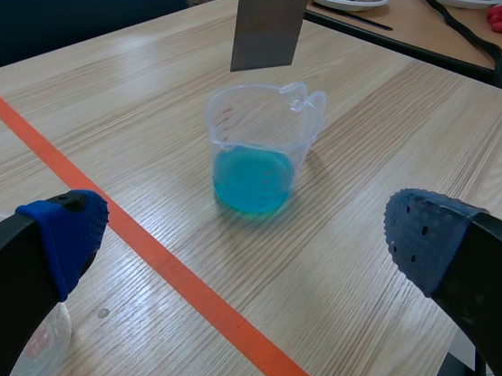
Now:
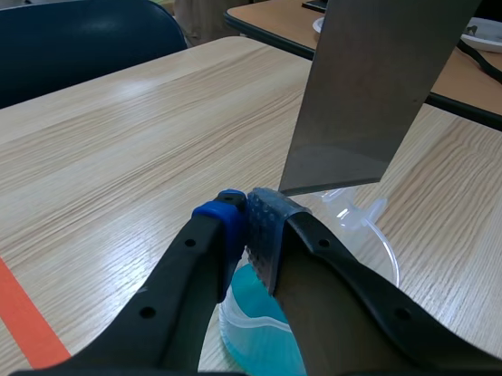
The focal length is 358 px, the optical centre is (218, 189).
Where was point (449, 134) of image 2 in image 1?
[405, 72]
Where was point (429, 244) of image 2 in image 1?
[371, 142]
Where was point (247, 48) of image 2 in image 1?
hidden
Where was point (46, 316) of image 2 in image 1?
[94, 181]
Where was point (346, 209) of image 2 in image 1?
[297, 100]
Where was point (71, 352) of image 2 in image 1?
[113, 199]
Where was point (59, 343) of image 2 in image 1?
[105, 194]
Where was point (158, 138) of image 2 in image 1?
[166, 74]
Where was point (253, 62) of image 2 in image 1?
hidden
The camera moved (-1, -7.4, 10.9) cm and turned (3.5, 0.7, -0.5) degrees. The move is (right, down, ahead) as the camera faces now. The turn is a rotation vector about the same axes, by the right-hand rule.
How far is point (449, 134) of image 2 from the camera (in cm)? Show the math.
Match in image 1: (405, 72)
Lens distortion: small
Without the rotation = (405, 72) rotated by (-3.5, -0.7, 0.5) degrees = (397, 98)
Disparity in x = 397 - 449 = -52 px
Pixels from centre = 397 - 218 = 179 px
Depth = (focal length × move right - pixels from centre × move ahead) / disparity = (358 × (-1) - 179 × 10.9) / (-52) = (-358 - 1951.1) / (-52) = -2309.1 / (-52) = 44.4 cm
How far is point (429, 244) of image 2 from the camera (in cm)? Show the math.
Match in image 1: (371, 142)
Lens distortion: small
Without the rotation = (371, 142) rotated by (-3.5, -0.7, 0.5) degrees = (365, 166)
Disparity in y = 166 - 244 = -78 px
Pixels from centre = 166 - 189 = -23 px
Depth = (focal length × move down - pixels from centre × move ahead) / disparity = (358 × (-7.4) - (-23) × 10.9) / (-78) = (-2649.2 - (-250.7)) / (-78) = -2398.5 / (-78) = 30.8 cm
